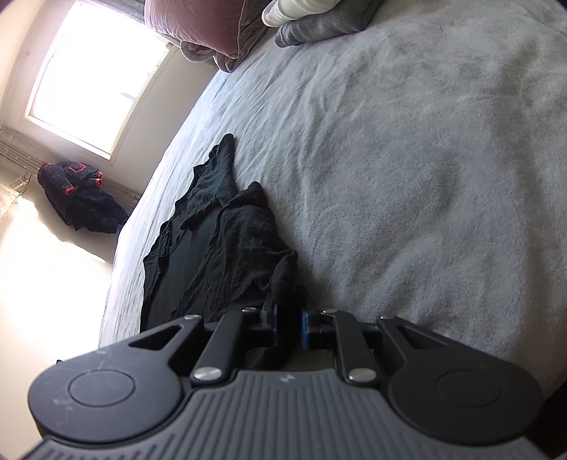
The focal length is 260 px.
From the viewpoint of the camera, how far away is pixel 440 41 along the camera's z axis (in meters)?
0.12

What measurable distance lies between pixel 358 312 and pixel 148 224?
0.86 m

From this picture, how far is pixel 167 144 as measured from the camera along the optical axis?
2.41 m

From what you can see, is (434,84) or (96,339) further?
(96,339)

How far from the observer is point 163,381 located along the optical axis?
5.0cm

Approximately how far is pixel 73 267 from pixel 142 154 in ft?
4.49

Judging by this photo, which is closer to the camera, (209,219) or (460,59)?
(460,59)

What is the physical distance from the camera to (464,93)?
3.90 inches

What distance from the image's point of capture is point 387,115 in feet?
0.47

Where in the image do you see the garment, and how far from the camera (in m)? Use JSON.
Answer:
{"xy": [213, 248], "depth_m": 0.243}

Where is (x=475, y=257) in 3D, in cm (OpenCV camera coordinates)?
(7.1, 0.8, 8.0)

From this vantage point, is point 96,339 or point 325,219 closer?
point 325,219

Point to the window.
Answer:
(96, 74)

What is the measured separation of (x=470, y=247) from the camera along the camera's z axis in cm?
8.3

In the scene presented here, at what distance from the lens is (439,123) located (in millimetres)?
110

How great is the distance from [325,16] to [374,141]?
226 millimetres

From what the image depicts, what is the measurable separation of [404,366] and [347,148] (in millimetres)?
144

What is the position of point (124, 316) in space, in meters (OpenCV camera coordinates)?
(-0.484, 0.244, 0.655)

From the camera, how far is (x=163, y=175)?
1009 millimetres
